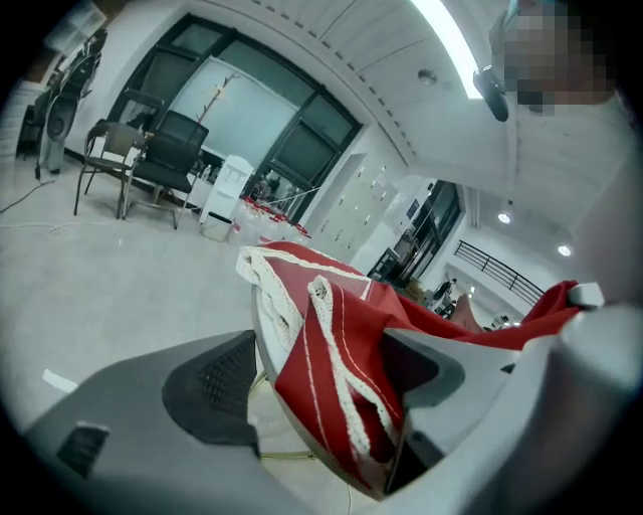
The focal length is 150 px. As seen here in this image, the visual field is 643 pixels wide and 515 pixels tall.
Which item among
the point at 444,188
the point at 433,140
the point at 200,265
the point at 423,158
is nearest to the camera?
the point at 200,265

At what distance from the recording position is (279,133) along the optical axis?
1.816 metres

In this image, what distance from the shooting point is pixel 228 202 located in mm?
1497

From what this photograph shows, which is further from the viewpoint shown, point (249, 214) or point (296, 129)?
point (296, 129)

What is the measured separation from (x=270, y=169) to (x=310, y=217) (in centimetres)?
96.2

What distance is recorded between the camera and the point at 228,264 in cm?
122.5

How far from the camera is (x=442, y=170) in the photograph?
2025 millimetres

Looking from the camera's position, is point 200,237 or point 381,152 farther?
point 381,152

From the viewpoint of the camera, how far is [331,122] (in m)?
2.015

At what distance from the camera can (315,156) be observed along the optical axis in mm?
2201

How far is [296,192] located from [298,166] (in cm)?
42.3

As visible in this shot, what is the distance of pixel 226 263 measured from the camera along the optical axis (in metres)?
1.219

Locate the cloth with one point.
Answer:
(337, 372)

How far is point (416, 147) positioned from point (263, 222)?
2.965 m

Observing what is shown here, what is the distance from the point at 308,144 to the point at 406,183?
216.8cm

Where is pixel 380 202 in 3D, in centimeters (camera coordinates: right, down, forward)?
(94.5, -81.7, 218.9)

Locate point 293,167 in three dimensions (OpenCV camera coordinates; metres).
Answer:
(-0.405, -1.386, 2.175)

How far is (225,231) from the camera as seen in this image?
1403mm
